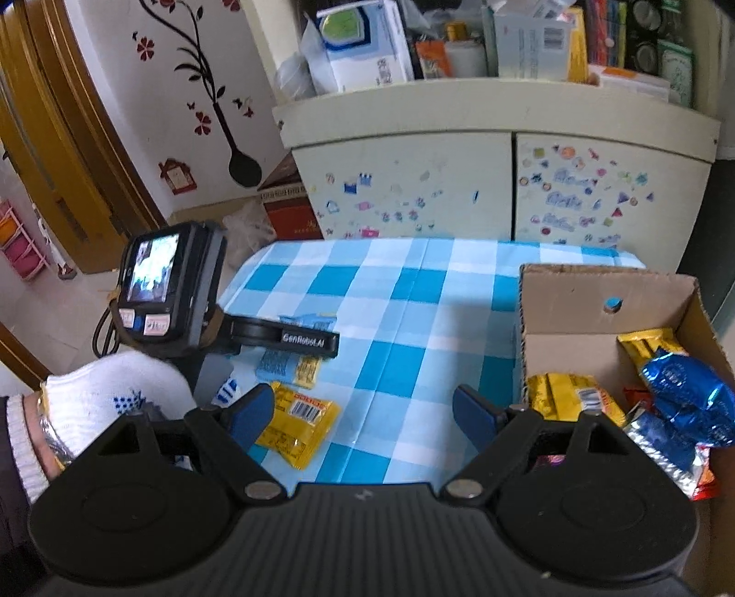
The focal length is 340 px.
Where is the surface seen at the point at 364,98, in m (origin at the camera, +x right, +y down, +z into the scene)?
(0.000, -0.225, 0.316)

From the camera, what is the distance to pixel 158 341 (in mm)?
183

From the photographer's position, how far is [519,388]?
0.720 feet

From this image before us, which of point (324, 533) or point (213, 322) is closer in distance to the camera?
point (324, 533)

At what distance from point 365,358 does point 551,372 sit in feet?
0.57

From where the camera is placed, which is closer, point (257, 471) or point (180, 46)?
point (257, 471)

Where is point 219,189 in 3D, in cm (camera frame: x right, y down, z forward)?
(-51.2, -42.8, 109.2)

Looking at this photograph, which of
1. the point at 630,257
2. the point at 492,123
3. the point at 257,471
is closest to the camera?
the point at 257,471

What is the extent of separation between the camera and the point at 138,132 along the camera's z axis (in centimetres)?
94.4

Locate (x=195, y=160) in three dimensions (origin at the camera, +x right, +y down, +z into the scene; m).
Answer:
(-0.586, -0.519, 1.014)

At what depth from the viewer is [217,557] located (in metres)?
0.04

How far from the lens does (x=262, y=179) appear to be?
3.339 feet

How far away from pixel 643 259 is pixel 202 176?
125.9 cm

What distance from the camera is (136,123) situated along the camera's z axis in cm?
91.3

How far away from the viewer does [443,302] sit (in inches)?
13.94

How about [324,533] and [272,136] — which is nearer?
[324,533]

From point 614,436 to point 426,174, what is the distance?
0.35 m

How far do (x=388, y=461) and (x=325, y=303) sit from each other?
20.4 cm

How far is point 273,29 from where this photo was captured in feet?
0.97

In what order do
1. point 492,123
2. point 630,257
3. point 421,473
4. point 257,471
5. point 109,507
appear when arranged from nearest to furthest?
point 109,507 → point 257,471 → point 421,473 → point 492,123 → point 630,257

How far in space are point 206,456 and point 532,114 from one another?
37.2cm

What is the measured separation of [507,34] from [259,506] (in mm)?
363

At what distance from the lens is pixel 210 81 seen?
77.1cm
